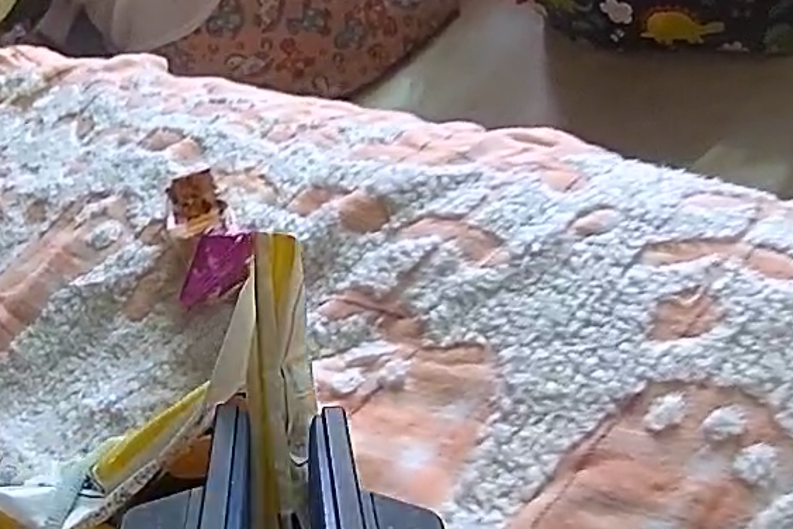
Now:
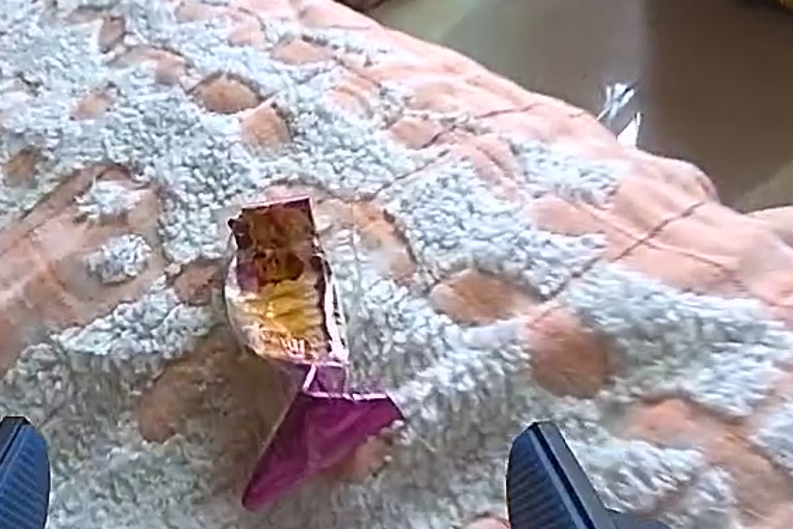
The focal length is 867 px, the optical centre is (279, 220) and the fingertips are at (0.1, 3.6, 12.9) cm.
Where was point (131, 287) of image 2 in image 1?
[115, 245]
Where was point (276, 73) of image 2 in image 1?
[193, 122]
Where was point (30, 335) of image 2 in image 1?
[54, 286]
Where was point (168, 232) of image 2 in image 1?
[132, 213]
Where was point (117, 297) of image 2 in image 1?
[107, 252]
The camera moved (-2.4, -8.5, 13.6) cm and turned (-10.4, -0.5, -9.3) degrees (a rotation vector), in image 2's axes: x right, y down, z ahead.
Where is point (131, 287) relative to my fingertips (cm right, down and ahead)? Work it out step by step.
In image 1: (115, 245)
Lens distortion: small
Corrected for the turn = (115, 245) rotated by (10.4, 0.5, 9.3) degrees = (132, 61)
Shift in y = 61 - 287 = -226 px
Pixels from centre = 61 - 220 = -159 px
Depth = (focal length * move down - pixels from centre * move ahead) / shift = (867 * (-8.5) - (-159) * 13.6) / (-226) = (-7369.5 - (-2162.4)) / (-226) = -5207.1 / (-226) = 23.0 cm
Right of the camera = (x - centre x) * depth / focal length = (131 - 279) * 23.0 / 867 = -3.9 cm
Down from the camera = (y - centre y) * depth / focal length = (287 - 220) * 23.0 / 867 = 1.8 cm
From the fingertips = (right, down, depth) - fingertips = (-3.9, 1.8, 23.0) - (0.1, 3.6, 12.9) = (-4.0, -1.8, 10.1) cm
Between the fingers? no
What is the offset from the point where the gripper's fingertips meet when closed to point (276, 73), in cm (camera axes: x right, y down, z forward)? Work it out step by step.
In image 1: (193, 122)
Lens distortion: small
Corrected for the turn = (193, 122) rotated by (10.4, 0.5, 9.3) degrees = (228, -54)
Shift in y = -54 - 73 = -127 px
Pixels from centre = -54 - 220 = -274 px
Depth = (focal length * move down - pixels from centre * move ahead) / shift = (867 * (-8.5) - (-274) * 13.6) / (-127) = (-7369.5 - (-3726.4)) / (-127) = -3643.1 / (-127) = 28.7 cm
Right of the camera = (x - centre x) * depth / focal length = (276 - 279) * 28.7 / 867 = -0.1 cm
Down from the camera = (y - centre y) * depth / focal length = (73 - 220) * 28.7 / 867 = -4.9 cm
From the fingertips = (right, down, depth) - fingertips = (-0.1, -4.9, 28.7) - (0.1, 3.6, 12.9) = (-0.2, -8.5, 15.8) cm
Between the fingers? no
